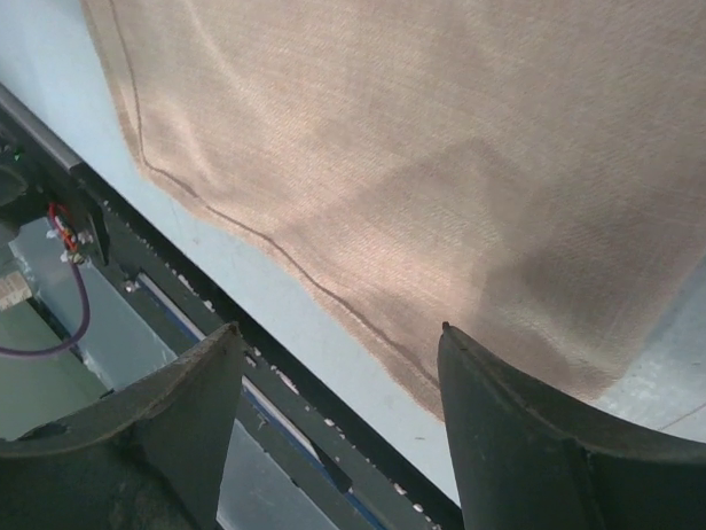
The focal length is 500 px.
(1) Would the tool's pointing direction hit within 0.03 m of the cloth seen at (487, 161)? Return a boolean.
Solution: False
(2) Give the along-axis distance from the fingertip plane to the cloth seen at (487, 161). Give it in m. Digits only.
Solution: 0.024
